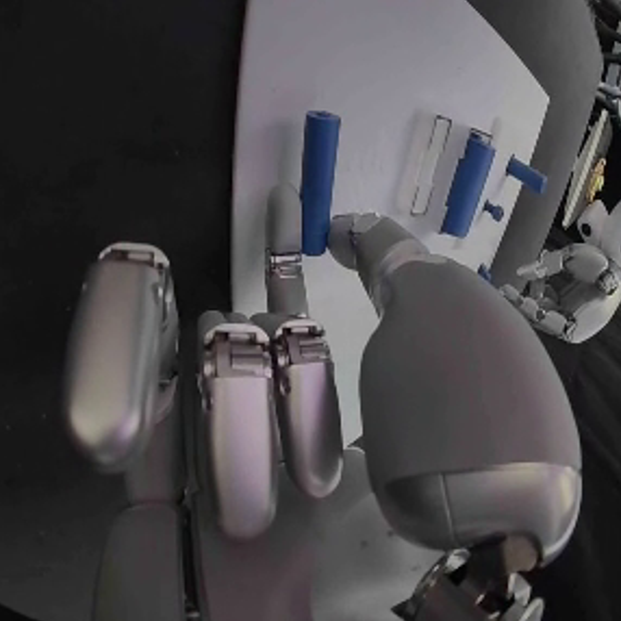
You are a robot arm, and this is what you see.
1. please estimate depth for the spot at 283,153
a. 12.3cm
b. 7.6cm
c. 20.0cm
a
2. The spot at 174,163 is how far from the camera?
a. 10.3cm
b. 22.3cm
a
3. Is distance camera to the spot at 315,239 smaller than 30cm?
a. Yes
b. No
a
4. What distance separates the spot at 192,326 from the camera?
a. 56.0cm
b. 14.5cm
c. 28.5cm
b
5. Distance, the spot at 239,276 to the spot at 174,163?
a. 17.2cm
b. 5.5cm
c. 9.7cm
b
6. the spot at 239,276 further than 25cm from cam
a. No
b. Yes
a
